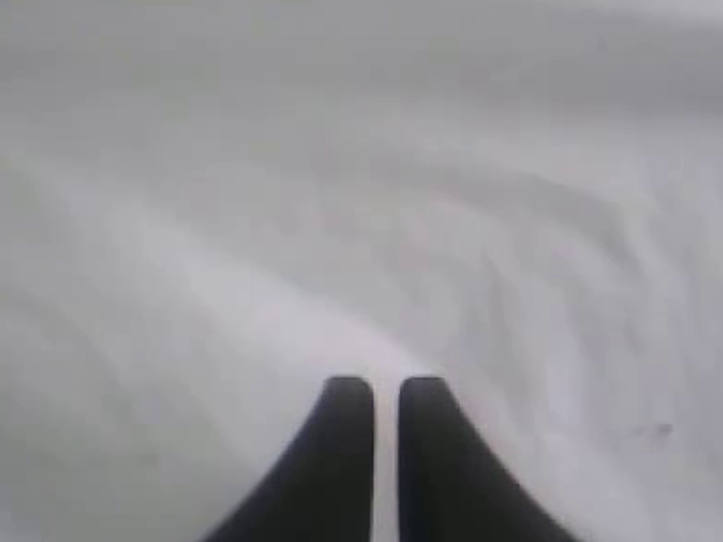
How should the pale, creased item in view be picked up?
It should be pinched gently at a raised fold and lifted slowly.
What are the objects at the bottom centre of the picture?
They are the two fingers of a gripper.
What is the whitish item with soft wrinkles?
A piece of fabric
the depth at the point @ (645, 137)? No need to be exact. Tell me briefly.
The scene depth at the point @ (645, 137) is 22 centimeters.
